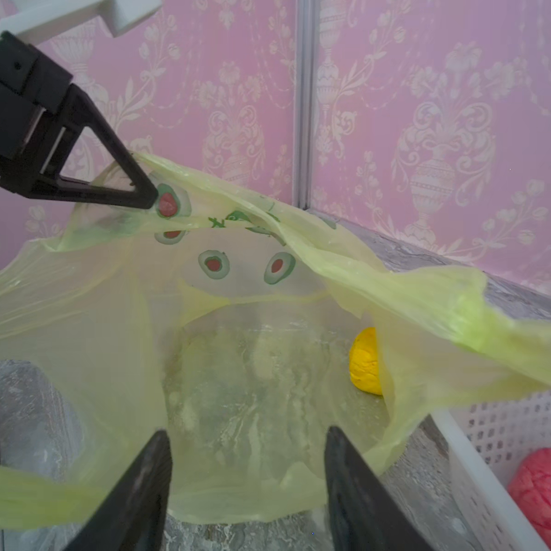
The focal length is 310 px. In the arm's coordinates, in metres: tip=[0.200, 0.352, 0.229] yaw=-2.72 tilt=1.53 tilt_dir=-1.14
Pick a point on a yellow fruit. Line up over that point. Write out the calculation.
Yellow fruit: at (363, 351)
Where the gripper would land: below the image
Offset right in the image ≈ 0.123 m
Offset up in the image ≈ 0.196 m
Image right, in the arm's axes = (cos(yaw), sin(yaw)) = (cos(-2.72), sin(-2.72)) = (-0.912, -0.409)
Image up, in the arm's axes = (-sin(yaw), cos(yaw)) = (0.409, -0.912)
Move = offset right × image right + offset up × image up = 0.123 × (-0.912, -0.409) + 0.196 × (0.409, -0.912) = (-0.032, -0.229) m
New position = tip + move = (0.200, 0.352) + (-0.032, -0.229) = (0.168, 0.123) m
Distance to move = √((-0.032)² + (-0.229)²) = 0.231 m
Lined up before moving (within 0.02 m)? 0.231 ≥ 0.02, so no
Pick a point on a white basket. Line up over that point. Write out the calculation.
White basket: at (535, 423)
Where the gripper would land: below the image
Offset right in the image ≈ 0.253 m
Offset up in the image ≈ 0.120 m
Image right, in the arm's axes = (cos(yaw), sin(yaw)) = (cos(-2.72), sin(-2.72)) = (-0.912, -0.409)
Image up, in the arm's axes = (-sin(yaw), cos(yaw)) = (0.409, -0.912)
Move = offset right × image right + offset up × image up = 0.253 × (-0.912, -0.409) + 0.120 × (0.409, -0.912) = (-0.182, -0.213) m
New position = tip + move = (0.200, 0.352) + (-0.182, -0.213) = (0.018, 0.139) m
Distance to move = √((-0.182)² + (-0.213)²) = 0.280 m
Lined up before moving (within 0.02 m)? 0.280 ≥ 0.02, so no
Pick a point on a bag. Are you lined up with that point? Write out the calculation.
Bag: at (189, 312)
Where the gripper would land: below the image
Offset right in the image ≈ -0.091 m
Offset up in the image ≈ 0.317 m
Image right, in the arm's axes = (cos(yaw), sin(yaw)) = (cos(-2.72), sin(-2.72)) = (-0.912, -0.409)
Image up, in the arm's axes = (-sin(yaw), cos(yaw)) = (0.409, -0.912)
Move = offset right × image right + offset up × image up = -0.091 × (-0.912, -0.409) + 0.317 × (0.409, -0.912) = (0.213, -0.252) m
New position = tip + move = (0.200, 0.352) + (0.213, -0.252) = (0.413, 0.100) m
Distance to move = √(0.213² + (-0.252)²) = 0.330 m
Lined up (within 0.02 m)? 0.330 ≥ 0.02, so no
